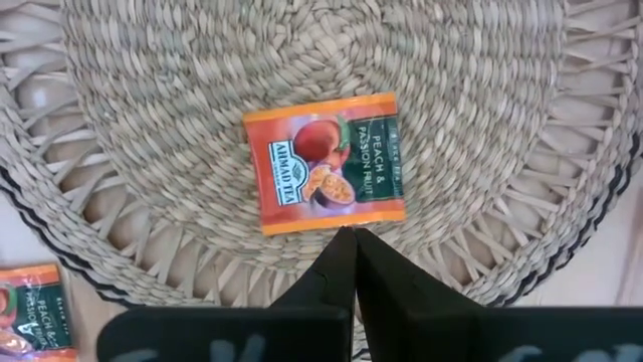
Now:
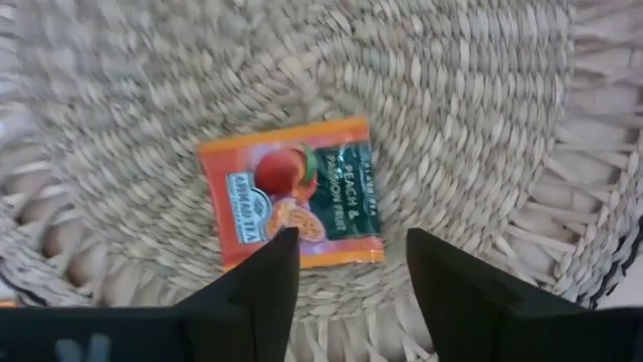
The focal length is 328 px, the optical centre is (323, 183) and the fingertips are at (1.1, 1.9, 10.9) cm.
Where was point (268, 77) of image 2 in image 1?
[306, 55]
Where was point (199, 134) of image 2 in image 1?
[240, 106]
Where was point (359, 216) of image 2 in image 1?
[385, 181]
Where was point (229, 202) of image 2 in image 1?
[270, 168]
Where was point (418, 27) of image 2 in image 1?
[439, 15]
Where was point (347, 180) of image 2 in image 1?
[375, 149]
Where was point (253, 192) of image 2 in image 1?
[293, 159]
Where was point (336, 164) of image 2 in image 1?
[366, 134]
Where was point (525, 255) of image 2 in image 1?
[519, 214]
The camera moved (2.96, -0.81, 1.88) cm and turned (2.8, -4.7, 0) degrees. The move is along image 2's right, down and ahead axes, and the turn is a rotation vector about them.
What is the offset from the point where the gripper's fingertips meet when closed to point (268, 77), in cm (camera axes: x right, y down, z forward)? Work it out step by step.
Same point in image 1: (306, 55)
Lens distortion: small
Corrected for the turn = (306, 55) rotated by (-2.8, 4.7, 0) degrees = (333, 73)
Shift in x = 333 − 268 = 65 px
Pixels from centre = 333 − 323 = 10 px
Depth = (focal length × move right − pixels from centre × move ahead) / shift = (328 × 2.96 − 10 × 1.88) / 65 = (970.88 − 18.8) / 65 = 952.08 / 65 = 14.6 cm
Right of the camera = (x − centre x) × depth / focal length = (268 − 323) × 14.6 / 328 = -2.4 cm
Down from the camera = (y − centre y) × depth / focal length = (77 − 183) × 14.6 / 328 = -4.7 cm
From the fingertips = (right, down, depth) − fingertips = (-2.4, -4.7, 14.6) − (1.1, 1.9, 10.9) = (-3.5, -6.6, 3.7) cm
Between the fingers? no
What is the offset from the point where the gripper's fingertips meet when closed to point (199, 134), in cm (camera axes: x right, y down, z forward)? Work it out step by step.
Same point in image 1: (240, 106)
Lens distortion: small
Corrected for the turn = (240, 106) rotated by (-2.8, 4.7, 0) degrees = (269, 124)
Shift in x = 269 − 199 = 70 px
Pixels from centre = 269 − 323 = -54 px
Depth = (focal length × move right − pixels from centre × move ahead) / shift = (328 × 2.96 − (-54) × 1.88) / 70 = (970.88 − (-101.52)) / 70 = 1072.4 / 70 = 15.3 cm
Right of the camera = (x − centre x) × depth / focal length = (199 − 323) × 15.3 / 328 = -5.8 cm
Down from the camera = (y − centre y) × depth / focal length = (134 − 183) × 15.3 / 328 = -2.3 cm
From the fingertips = (right, down, depth) − fingertips = (-5.8, -2.3, 15.3) − (1.1, 1.9, 10.9) = (-6.9, -4.2, 4.4) cm
Between the fingers? no
